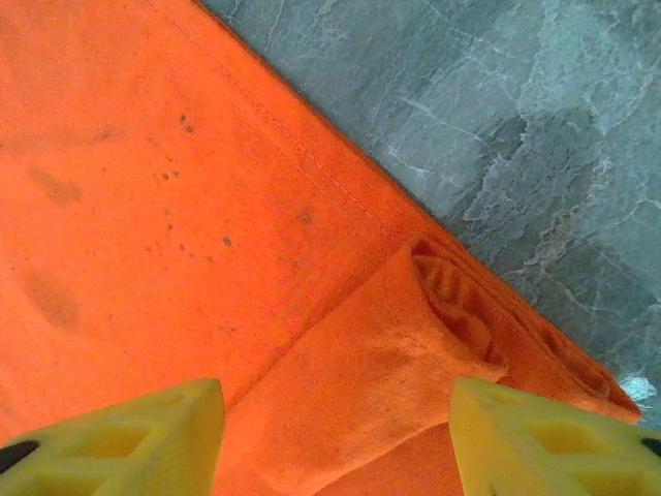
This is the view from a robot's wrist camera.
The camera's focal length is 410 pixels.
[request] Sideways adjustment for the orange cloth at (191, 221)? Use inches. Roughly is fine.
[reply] 2 in left
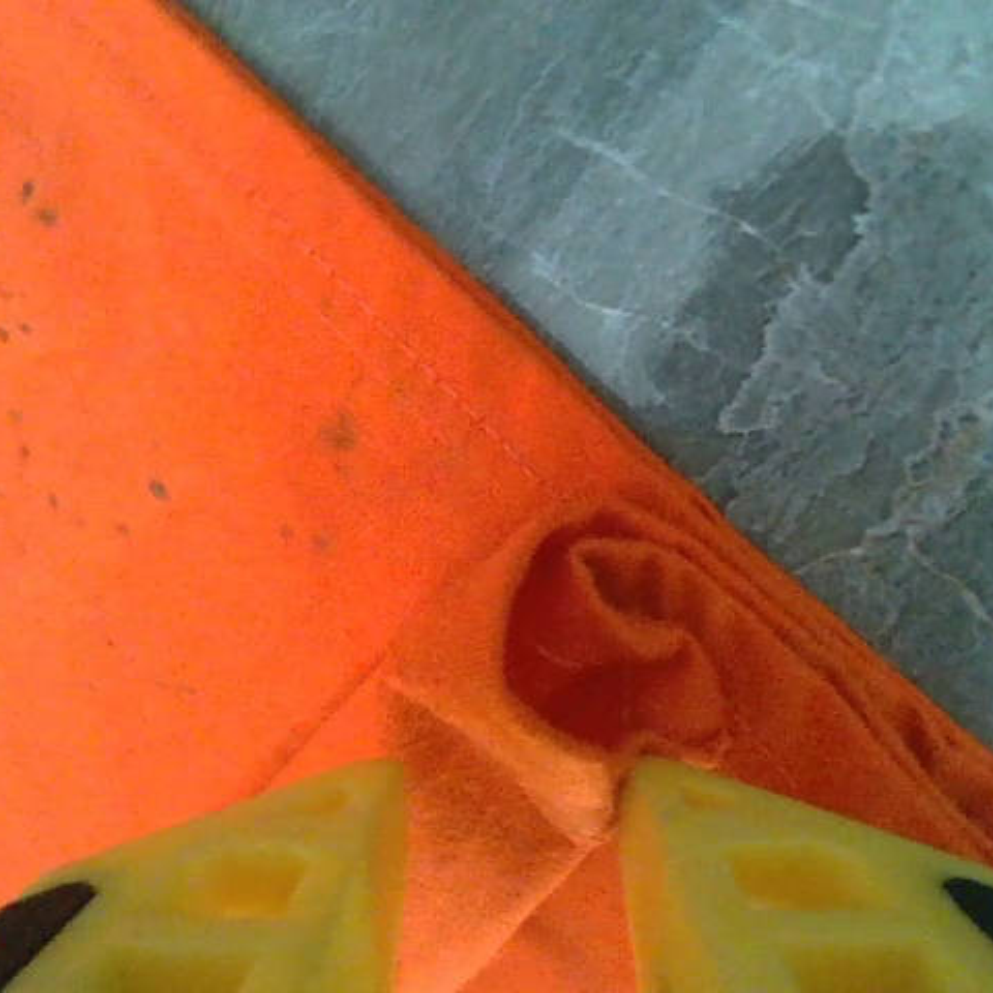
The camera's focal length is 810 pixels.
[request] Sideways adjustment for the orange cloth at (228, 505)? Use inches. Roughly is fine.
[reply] 2 in left
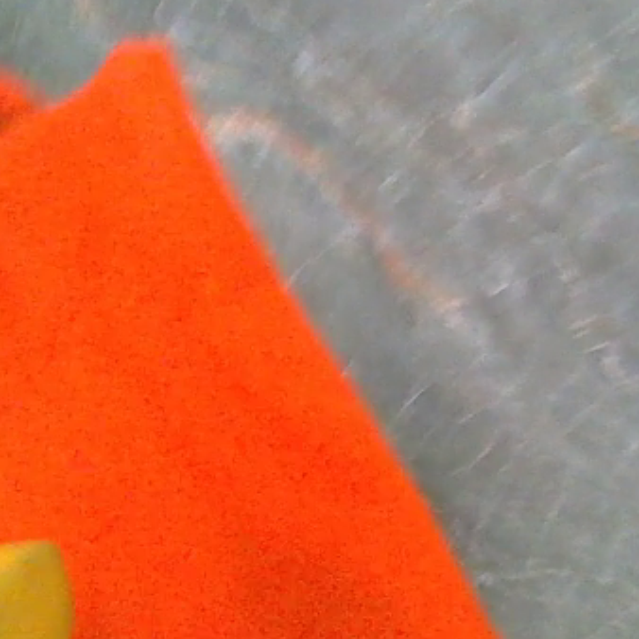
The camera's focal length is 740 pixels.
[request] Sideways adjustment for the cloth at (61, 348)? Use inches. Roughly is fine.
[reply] 3 in left
